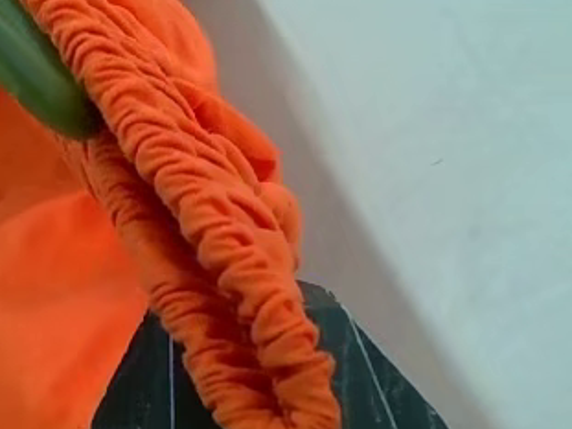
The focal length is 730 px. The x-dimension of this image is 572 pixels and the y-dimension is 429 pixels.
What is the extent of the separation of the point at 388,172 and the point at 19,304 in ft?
0.280

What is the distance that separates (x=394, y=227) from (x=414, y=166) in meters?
0.015

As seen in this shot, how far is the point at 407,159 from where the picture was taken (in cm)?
16.1

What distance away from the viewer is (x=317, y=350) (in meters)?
0.069

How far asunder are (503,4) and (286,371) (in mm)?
137

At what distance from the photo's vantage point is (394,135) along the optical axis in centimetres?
16.6

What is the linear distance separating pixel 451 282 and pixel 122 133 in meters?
0.090

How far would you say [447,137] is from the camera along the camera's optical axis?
0.161m

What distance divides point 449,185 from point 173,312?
9.9 cm

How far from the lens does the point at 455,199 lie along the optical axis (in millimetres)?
151

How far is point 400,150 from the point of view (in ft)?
0.535

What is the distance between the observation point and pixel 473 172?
15.4cm

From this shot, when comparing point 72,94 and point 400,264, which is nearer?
point 72,94

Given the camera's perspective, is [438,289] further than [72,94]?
Yes

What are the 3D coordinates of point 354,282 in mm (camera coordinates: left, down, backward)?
(-13, 14, -148)

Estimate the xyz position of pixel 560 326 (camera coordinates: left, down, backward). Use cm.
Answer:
(-4.6, 1.9, -13.1)

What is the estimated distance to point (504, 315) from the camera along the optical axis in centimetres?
13.5

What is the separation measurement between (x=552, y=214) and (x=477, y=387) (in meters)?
0.037

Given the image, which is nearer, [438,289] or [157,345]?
[157,345]

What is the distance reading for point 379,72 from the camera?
178 mm

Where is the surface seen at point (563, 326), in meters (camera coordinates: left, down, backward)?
(-0.047, 0.019, -0.130)
